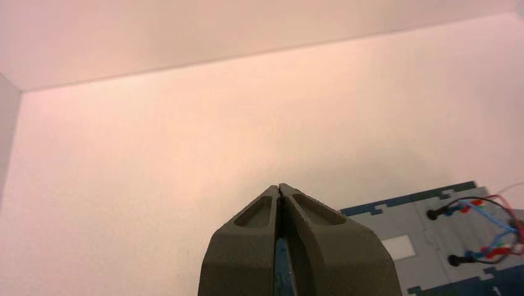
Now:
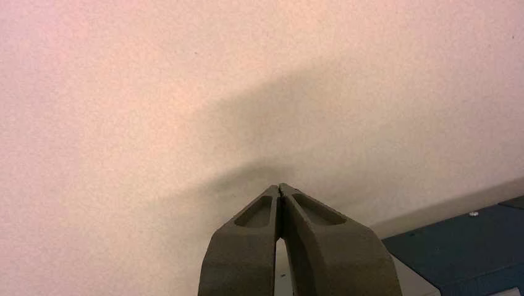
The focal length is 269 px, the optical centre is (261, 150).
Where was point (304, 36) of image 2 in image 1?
[294, 127]
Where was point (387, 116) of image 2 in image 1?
[333, 164]
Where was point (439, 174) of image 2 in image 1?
[360, 193]
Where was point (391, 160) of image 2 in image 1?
[335, 184]
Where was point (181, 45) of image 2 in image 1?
[238, 126]
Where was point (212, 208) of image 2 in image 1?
[245, 200]
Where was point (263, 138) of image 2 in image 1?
[273, 169]
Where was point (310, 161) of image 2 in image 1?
[295, 181]
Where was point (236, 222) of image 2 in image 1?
on the gripper
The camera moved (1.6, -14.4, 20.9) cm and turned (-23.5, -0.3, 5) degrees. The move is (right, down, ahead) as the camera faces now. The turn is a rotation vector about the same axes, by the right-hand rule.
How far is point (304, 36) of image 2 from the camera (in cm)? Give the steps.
In image 1: (294, 127)
Lens distortion: small
Corrected for the turn = (294, 127) rotated by (23.5, 0.3, -5) degrees = (292, 1)
Disparity in y = 1 - 36 = -35 px
Pixels from centre = 1 - 150 = -149 px
Depth = (focal length * move down - pixels from centre * move ahead) / disparity = (269 * (-14.4) - (-149) * 20.9) / (-35) = (-3873.6 - (-3114.1)) / (-35) = -759.5 / (-35) = 21.7 cm
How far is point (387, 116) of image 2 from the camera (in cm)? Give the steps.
In image 1: (333, 164)
Lens distortion: small
Corrected for the turn = (333, 164) rotated by (23.5, 0.3, -5) degrees = (336, 42)
Disparity in y = 42 - 116 = -74 px
Pixels from centre = 42 - 150 = -108 px
Depth = (focal length * move down - pixels from centre * move ahead) / disparity = (269 * (-14.4) - (-108) * 20.9) / (-74) = (-3873.6 - (-2257.2)) / (-74) = -1616.4 / (-74) = 21.8 cm
